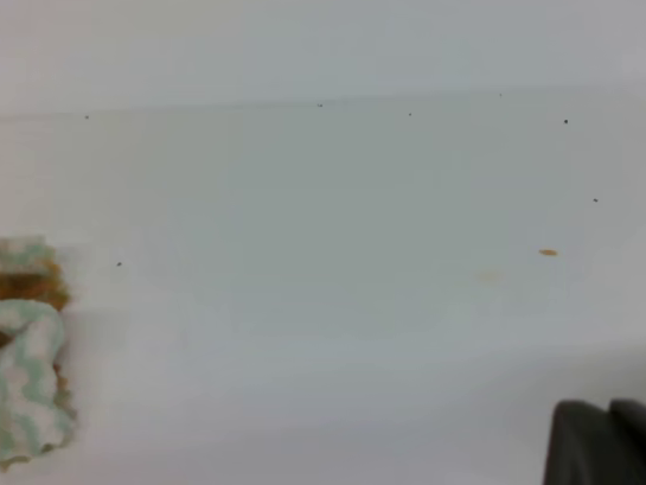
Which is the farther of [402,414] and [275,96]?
[275,96]

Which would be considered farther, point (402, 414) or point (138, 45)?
point (138, 45)

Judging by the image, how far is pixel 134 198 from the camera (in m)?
0.467

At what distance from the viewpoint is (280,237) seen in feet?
1.496

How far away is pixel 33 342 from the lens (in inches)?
13.92

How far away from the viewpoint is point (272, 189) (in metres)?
0.498

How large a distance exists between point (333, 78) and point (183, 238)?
0.218m

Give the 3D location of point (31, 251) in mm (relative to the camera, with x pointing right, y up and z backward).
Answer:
(-166, -5, -409)

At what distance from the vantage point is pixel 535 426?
362 mm

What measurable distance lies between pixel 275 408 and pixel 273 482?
0.134 feet

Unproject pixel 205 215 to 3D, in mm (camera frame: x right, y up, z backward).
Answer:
(-76, 18, -465)

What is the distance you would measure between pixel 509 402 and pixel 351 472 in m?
0.098

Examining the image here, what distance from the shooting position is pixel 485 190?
52.7 cm

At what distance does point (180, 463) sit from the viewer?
316 mm

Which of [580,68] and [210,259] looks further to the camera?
[580,68]

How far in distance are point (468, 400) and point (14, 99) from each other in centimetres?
39.1

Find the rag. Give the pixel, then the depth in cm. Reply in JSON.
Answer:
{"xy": [10, 358], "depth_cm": 34.3}

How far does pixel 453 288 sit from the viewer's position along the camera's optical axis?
0.439 metres
